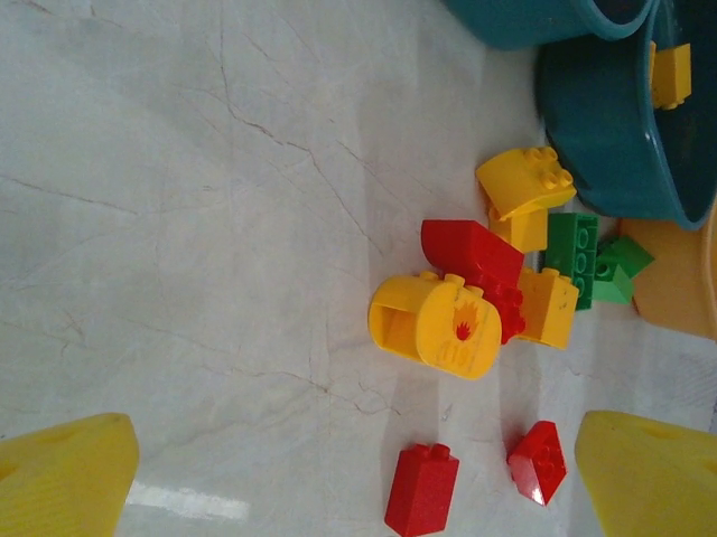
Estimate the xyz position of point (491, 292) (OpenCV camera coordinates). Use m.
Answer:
(0.070, 0.011, 0.221)

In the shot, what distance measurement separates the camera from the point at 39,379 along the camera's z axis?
5.09 inches

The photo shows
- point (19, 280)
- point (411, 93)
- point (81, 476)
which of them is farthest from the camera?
point (411, 93)

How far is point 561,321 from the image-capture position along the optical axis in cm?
25.7

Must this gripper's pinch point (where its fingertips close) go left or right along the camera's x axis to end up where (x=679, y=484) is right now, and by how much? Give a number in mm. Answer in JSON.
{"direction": "right", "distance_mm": 48}

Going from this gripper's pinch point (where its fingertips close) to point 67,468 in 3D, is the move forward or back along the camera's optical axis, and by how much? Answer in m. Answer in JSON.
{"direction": "back", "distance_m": 0.020}

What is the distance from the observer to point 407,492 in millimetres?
219

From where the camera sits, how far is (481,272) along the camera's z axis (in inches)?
8.16

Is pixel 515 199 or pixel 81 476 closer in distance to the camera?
pixel 81 476

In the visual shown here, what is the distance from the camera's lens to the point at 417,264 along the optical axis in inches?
8.79

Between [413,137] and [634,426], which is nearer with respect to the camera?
[634,426]

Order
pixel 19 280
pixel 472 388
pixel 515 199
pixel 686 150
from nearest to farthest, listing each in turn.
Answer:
pixel 19 280
pixel 515 199
pixel 472 388
pixel 686 150

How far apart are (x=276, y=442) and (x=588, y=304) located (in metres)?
0.228

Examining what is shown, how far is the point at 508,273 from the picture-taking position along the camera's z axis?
0.718 ft

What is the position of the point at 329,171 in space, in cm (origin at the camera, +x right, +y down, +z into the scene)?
(-0.9, -4.2, 18.6)

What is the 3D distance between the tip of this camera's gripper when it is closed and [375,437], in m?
0.133

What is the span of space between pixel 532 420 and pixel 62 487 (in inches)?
12.01

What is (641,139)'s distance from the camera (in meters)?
0.234

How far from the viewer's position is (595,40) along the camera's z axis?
0.777ft

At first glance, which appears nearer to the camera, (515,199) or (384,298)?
(384,298)

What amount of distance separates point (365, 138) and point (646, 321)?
357 mm

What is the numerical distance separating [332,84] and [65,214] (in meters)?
0.111

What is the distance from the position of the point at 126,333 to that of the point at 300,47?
125 millimetres

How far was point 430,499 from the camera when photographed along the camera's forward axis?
0.223 meters

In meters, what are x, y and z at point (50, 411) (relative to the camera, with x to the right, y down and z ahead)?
(-0.091, 0.043, 0.132)

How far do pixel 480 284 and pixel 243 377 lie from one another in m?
0.118

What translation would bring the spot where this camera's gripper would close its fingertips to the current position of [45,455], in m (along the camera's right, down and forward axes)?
(-0.051, -0.005, -0.022)
